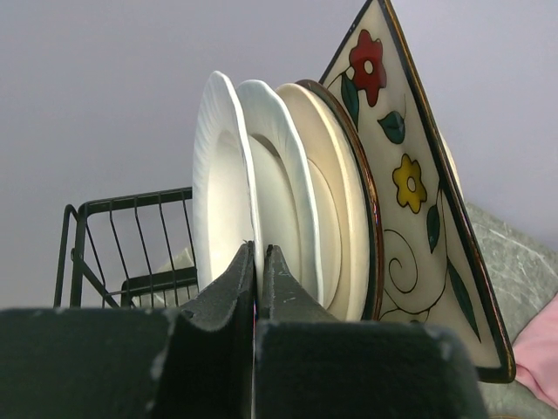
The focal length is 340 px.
farther item, the spot at column 292, row 100 vs the spot at column 82, row 43:
The spot at column 82, row 43
estimated depth of the spot at column 500, row 400:
0.481m
the spot at column 164, row 96 range from camera:
0.388m
the spot at column 408, row 51 distance from viewpoint:
0.173m
depth at the spot at column 151, row 157:
0.426m
distance from the spot at column 82, row 43 to the spot at column 464, row 88:
0.617m
the spot at column 464, row 88 depth:
0.624m
